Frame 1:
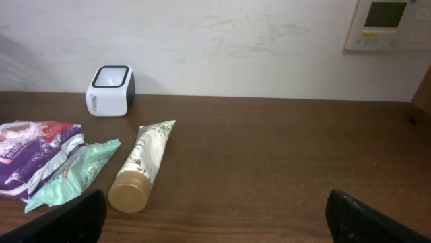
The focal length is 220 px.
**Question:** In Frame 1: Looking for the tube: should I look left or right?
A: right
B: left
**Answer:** B

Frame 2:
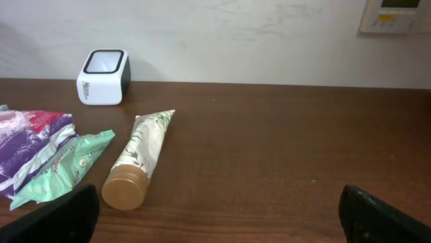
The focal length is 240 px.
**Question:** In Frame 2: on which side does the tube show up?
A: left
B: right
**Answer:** A

